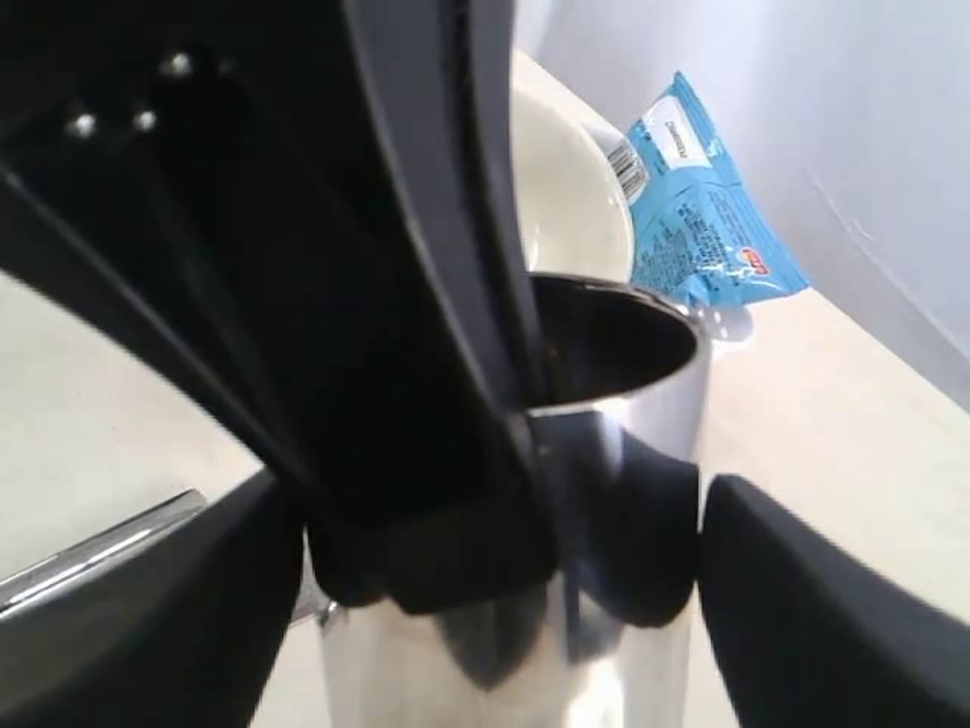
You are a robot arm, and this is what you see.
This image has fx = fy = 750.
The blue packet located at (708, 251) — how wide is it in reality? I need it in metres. Just about 0.049 metres.
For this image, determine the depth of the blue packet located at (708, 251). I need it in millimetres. About 285 millimetres.
